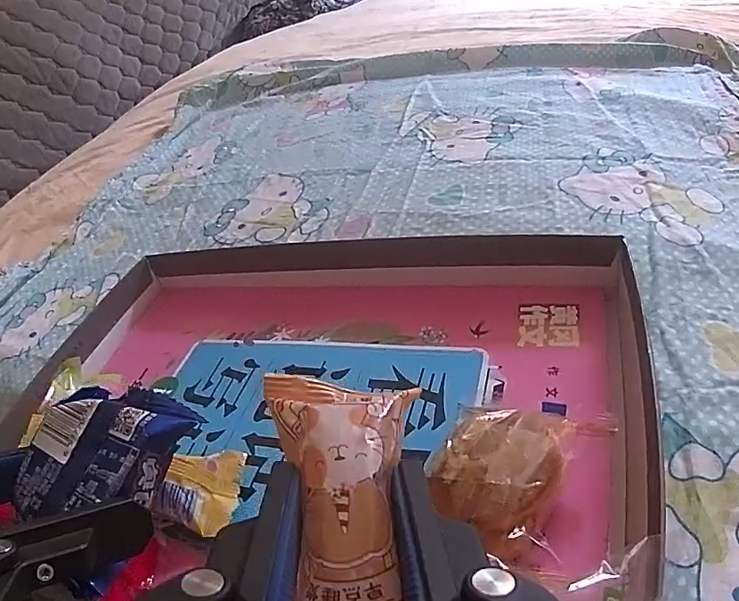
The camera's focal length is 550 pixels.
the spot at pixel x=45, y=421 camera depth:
0.165 m
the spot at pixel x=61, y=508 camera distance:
0.141 m
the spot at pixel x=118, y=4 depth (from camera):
0.858 m
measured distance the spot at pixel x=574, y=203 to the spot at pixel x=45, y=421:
0.327 m
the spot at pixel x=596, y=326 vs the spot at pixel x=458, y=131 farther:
the spot at pixel x=458, y=131
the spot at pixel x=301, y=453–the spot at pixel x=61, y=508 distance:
0.089 m
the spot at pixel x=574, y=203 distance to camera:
0.345 m
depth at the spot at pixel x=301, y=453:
0.117 m
